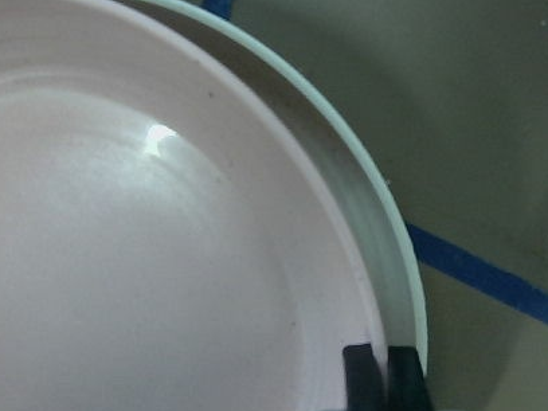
More than 40 centimetres between the camera and pixel 337,156? Reply YES or NO.
Answer:
NO
Tell me the distance between pixel 390,301 and pixel 67,128.
Answer:
10 centimetres
Find the depth of pixel 20,153.
Answer:
18 centimetres
